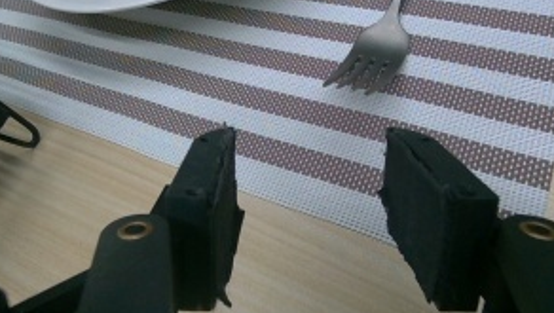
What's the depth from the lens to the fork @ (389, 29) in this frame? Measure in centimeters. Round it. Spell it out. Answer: Eighteen centimetres.
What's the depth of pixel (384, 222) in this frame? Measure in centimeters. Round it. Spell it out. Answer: Fifteen centimetres.
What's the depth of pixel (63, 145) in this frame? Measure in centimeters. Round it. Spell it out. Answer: Twenty centimetres.
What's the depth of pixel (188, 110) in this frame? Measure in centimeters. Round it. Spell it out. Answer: Nineteen centimetres.
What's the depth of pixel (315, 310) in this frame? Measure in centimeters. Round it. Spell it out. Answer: Fourteen centimetres.
